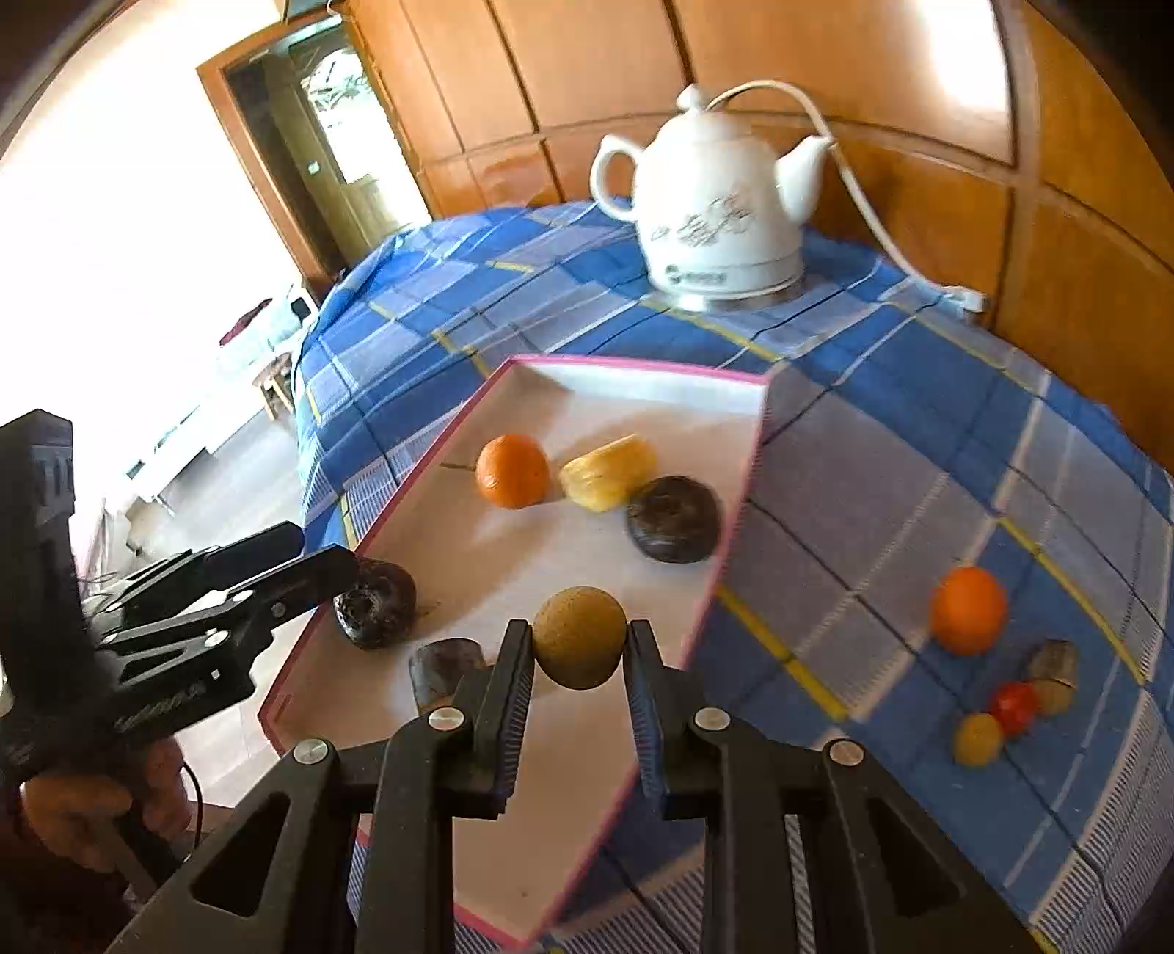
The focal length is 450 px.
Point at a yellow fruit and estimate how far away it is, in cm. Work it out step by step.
Pixel: (608, 471)
Edge pixels: (567, 497), (656, 455)
Size in pixels = sqrt((656 - 567)**2 + (497 - 455)**2) = 98 px
Physical size ~ 5.1 cm
Distance from the camera = focal length * physical size / size in pixels = 450 * 5.1 / 98 = 23.4 cm
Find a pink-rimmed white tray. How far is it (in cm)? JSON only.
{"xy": [469, 418], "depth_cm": 29.9}
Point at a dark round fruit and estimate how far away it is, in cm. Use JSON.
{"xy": [673, 519], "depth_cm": 20.2}
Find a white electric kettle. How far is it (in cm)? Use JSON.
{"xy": [723, 205], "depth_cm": 27.2}
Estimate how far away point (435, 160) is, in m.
0.980
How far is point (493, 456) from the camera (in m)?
0.240
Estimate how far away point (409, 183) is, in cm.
322.3
